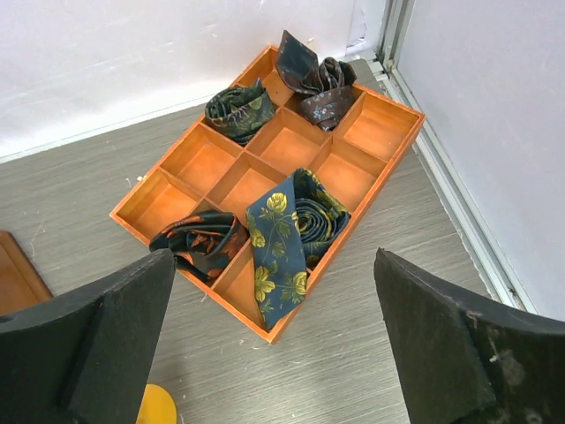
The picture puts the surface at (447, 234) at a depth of 43 cm.
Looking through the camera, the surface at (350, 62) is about 56 cm away.
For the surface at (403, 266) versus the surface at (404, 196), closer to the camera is the surface at (403, 266).
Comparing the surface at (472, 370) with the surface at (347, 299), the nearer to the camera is the surface at (472, 370).
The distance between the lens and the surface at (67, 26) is 43 cm.
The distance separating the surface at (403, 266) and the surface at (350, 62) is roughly 52 cm.
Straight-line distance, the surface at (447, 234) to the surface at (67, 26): 54 cm.
